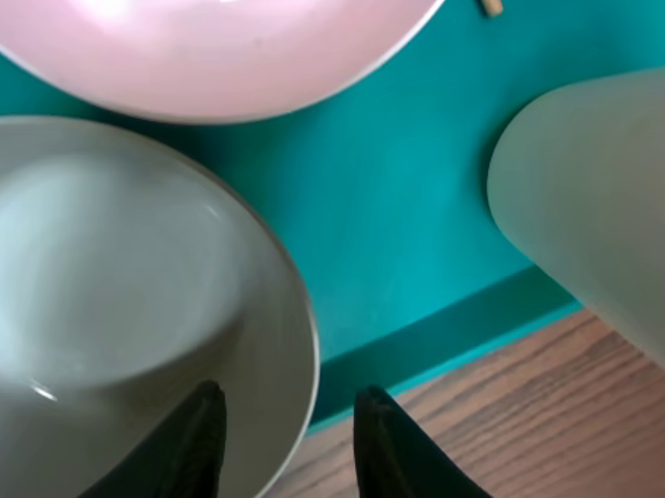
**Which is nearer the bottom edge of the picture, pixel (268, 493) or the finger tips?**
pixel (268, 493)

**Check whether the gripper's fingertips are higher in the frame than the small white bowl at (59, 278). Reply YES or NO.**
NO

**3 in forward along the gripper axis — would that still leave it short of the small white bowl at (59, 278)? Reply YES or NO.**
NO

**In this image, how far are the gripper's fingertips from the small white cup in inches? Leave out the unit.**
3.2

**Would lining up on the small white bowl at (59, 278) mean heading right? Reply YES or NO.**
NO

